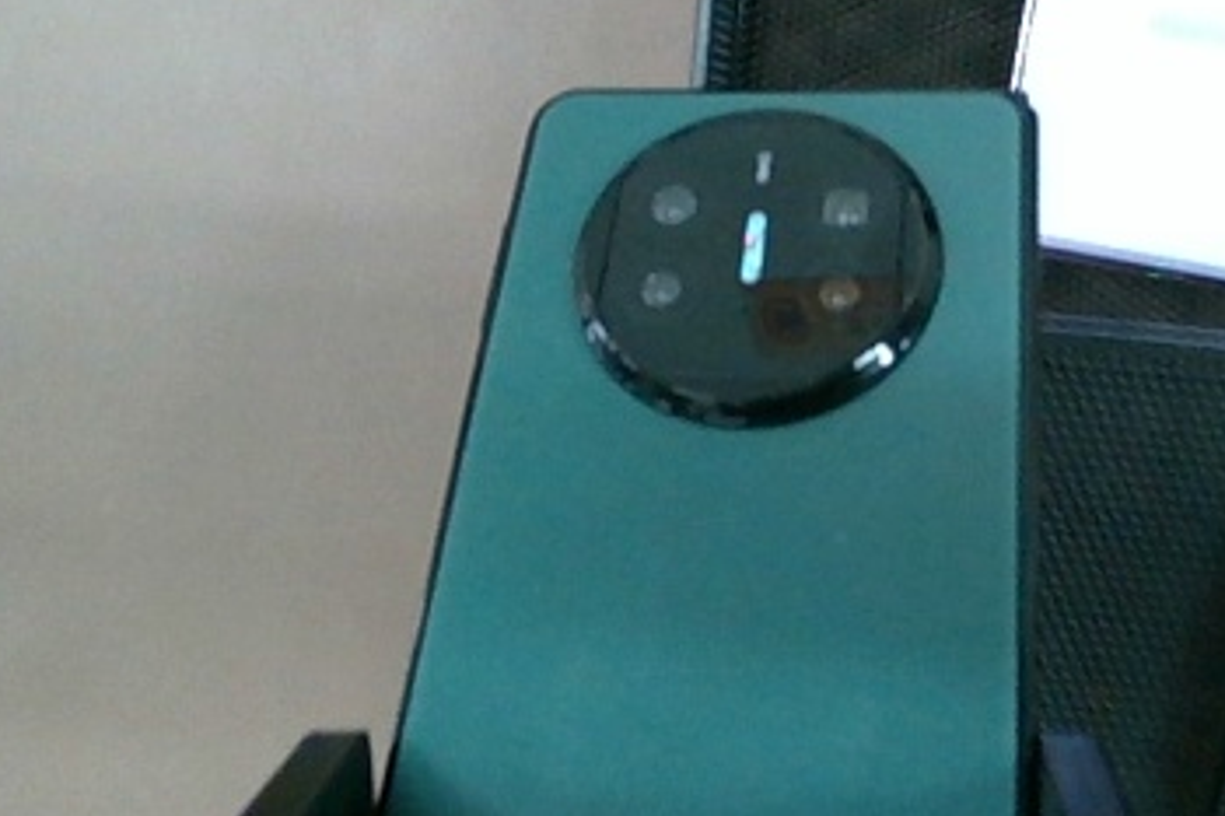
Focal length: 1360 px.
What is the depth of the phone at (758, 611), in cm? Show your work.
Actual size ~ 6.6 cm
Endpoints: (428, 611), (1020, 611)
Size in the image = 1020 - 428 = 592 px
Depth = focal length * actual size / size in the image = 1360 * 6.6 / 592 = 15.2 cm
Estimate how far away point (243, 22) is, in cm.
39.9
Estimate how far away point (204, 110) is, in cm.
40.2
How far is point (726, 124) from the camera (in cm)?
17.3
